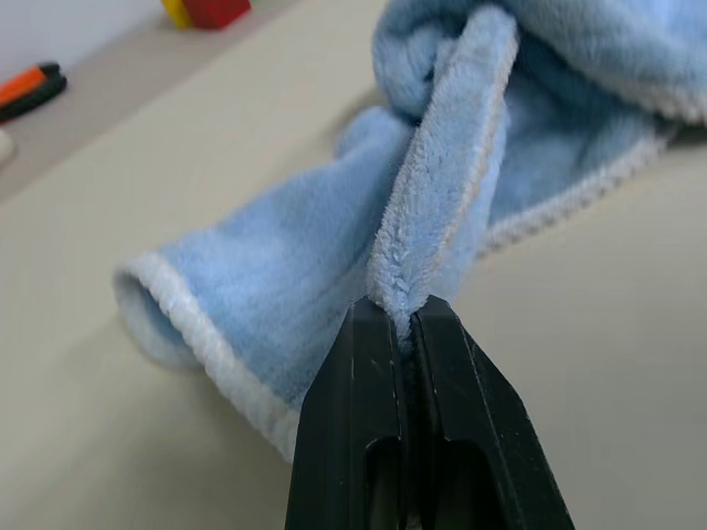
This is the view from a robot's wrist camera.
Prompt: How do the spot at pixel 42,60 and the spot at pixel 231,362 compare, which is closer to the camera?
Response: the spot at pixel 231,362

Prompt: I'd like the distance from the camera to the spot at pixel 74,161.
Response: 12.2 inches

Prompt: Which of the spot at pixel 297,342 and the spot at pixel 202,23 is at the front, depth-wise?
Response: the spot at pixel 297,342

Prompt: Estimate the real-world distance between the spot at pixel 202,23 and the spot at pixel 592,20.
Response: 14.8 inches

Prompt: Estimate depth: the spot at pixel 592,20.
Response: 5.1 inches

